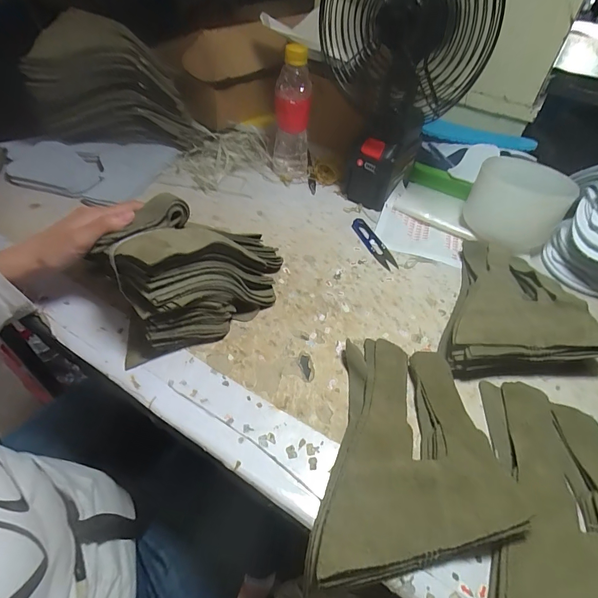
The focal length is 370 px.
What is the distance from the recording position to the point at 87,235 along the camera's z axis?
13.66 inches

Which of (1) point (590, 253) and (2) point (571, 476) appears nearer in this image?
(2) point (571, 476)

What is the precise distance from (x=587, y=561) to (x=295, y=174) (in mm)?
573

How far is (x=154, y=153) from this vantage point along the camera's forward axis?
618 millimetres

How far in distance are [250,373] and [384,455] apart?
143 millimetres

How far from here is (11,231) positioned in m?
0.491

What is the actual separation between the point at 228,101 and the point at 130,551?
2.278 feet

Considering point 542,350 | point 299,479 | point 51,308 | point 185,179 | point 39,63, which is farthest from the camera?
point 185,179

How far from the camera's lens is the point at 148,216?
370 mm

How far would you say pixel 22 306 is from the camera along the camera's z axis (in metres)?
0.367

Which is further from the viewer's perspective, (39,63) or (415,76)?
(39,63)

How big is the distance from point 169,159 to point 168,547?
551mm

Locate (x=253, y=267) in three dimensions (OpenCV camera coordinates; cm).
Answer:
(-5.0, -3.5, 40.8)

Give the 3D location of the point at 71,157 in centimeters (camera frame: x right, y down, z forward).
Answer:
(-36.1, -22.4, 58.7)

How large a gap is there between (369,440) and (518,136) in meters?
0.621

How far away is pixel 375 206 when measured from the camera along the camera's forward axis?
555mm

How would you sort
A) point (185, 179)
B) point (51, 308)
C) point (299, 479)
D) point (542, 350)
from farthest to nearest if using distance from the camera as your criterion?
point (185, 179), point (51, 308), point (542, 350), point (299, 479)

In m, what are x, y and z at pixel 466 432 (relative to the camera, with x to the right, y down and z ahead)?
(0.145, 0.115, 0.316)

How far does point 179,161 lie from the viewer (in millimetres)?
617

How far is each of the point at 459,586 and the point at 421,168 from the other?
1.783 feet

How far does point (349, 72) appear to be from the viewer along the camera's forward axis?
46.9 cm

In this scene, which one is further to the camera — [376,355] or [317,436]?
[376,355]

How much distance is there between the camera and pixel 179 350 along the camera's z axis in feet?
1.224
